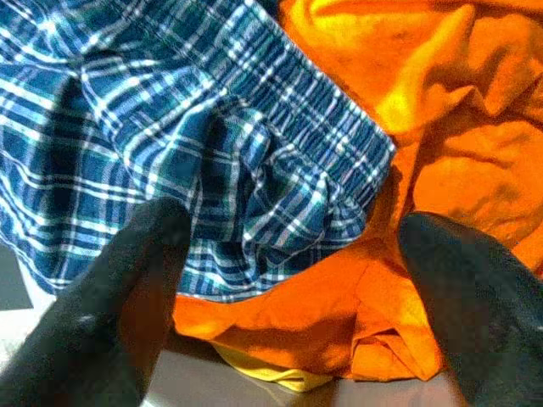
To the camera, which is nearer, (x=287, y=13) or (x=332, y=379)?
(x=287, y=13)

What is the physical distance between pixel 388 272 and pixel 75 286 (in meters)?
0.175

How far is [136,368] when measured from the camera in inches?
2.66

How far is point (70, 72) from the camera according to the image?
0.117m

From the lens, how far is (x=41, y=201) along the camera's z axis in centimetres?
12.3

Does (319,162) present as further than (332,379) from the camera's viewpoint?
No

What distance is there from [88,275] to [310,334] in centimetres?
17.0

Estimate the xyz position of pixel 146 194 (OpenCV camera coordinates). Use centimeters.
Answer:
(-4.5, -0.4, 12.1)

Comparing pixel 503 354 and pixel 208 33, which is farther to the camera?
pixel 208 33

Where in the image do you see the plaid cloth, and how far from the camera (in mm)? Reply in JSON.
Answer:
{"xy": [212, 144], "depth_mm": 127}

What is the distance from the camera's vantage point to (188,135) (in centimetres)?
11.8

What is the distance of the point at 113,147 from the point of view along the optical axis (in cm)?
12.5

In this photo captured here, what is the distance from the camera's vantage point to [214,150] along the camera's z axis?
0.128 meters

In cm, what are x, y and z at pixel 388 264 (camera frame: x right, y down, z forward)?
(6.7, 3.5, 19.9)

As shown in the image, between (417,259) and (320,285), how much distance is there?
11.7 cm

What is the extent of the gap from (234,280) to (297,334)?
8.3 cm

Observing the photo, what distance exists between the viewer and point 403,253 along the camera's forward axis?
0.105 meters

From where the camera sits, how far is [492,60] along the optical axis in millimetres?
137
